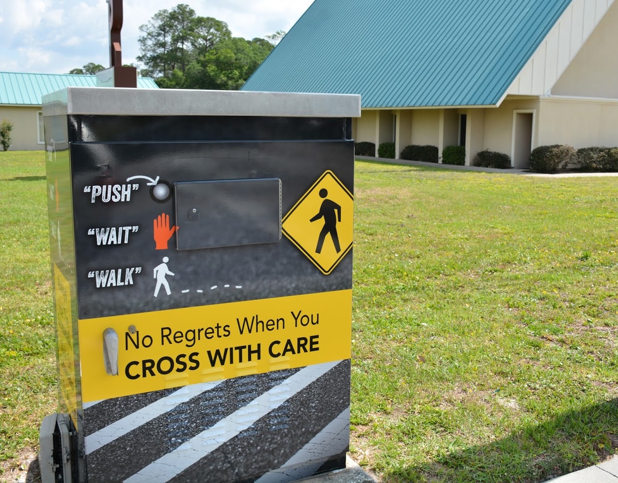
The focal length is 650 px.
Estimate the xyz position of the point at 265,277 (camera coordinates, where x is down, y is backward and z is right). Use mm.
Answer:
(157, -2826, -188)

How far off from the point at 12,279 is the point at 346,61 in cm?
2720

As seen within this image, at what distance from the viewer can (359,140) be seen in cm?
3319

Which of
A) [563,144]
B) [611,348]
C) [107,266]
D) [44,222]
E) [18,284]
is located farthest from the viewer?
[563,144]

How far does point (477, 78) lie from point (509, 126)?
2318mm

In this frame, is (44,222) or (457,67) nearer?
(44,222)

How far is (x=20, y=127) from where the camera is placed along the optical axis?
39781 millimetres

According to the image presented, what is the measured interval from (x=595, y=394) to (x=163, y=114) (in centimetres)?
338

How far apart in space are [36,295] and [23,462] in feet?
10.9

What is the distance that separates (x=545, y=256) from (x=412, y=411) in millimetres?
5031

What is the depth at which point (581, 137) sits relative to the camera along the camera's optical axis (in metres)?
24.9

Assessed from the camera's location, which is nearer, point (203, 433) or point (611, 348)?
point (203, 433)

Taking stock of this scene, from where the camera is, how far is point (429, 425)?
12.8ft

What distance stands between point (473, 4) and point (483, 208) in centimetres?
1766

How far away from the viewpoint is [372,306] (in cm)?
628

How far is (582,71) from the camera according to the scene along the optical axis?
985 inches

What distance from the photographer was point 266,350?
9.43ft

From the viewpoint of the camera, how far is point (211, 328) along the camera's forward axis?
274 cm

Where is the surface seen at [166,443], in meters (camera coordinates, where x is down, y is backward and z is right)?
(0.84, -2.72, -0.59)

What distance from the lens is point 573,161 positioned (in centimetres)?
2367

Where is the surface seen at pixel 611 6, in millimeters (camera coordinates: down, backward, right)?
(-8912, -24719, 11457)

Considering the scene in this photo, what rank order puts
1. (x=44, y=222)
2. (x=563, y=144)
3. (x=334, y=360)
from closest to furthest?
1. (x=334, y=360)
2. (x=44, y=222)
3. (x=563, y=144)

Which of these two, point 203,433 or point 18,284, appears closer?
point 203,433
